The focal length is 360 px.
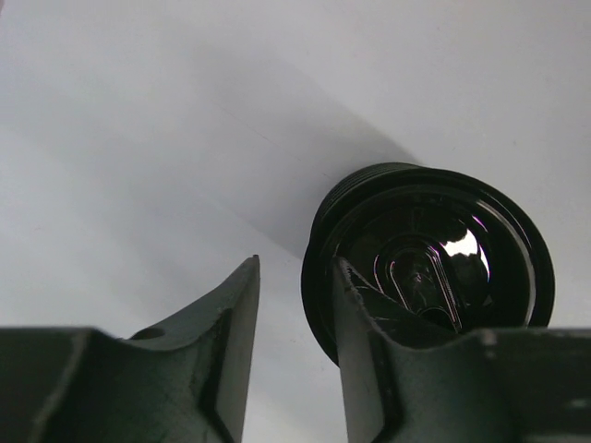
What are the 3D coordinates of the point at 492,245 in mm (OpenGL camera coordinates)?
(75, -8, -138)

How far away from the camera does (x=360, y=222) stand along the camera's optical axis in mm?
144

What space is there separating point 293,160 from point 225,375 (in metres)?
0.155

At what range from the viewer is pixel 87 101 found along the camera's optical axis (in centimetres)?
22.6

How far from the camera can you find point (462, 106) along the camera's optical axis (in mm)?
196

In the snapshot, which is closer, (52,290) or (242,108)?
(242,108)

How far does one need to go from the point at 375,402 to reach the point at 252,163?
0.570 feet

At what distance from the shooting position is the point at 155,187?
0.233 meters

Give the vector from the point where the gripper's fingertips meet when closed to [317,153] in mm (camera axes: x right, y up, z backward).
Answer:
(13, 59, -64)

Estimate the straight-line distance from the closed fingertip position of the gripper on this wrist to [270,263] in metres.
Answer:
0.088

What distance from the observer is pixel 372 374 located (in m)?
0.070

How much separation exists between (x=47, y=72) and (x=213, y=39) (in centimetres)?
11.1

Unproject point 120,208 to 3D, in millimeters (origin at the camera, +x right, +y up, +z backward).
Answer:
(-119, 11, -240)

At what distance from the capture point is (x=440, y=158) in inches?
8.03

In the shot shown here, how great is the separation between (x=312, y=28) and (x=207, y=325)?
0.583 ft

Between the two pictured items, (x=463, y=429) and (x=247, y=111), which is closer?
(x=463, y=429)

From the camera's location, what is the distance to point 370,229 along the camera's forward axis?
14.7cm

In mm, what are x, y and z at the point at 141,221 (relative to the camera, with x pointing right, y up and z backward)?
(-105, 2, -240)

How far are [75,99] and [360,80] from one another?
0.178 meters

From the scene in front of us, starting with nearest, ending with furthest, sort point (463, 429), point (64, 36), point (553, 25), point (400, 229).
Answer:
point (463, 429)
point (400, 229)
point (553, 25)
point (64, 36)

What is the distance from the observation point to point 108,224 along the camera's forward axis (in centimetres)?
24.5

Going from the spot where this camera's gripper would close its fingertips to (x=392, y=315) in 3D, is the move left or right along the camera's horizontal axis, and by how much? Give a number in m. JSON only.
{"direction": "right", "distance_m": 0.024}

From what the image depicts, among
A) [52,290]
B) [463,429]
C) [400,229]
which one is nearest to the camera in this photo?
[463,429]

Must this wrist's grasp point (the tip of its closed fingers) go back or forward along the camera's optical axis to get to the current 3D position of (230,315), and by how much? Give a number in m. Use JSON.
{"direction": "back", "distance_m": 0.062}

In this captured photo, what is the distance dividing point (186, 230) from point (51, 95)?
12.1 cm

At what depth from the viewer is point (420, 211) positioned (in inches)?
5.65

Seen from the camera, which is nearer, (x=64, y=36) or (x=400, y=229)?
(x=400, y=229)
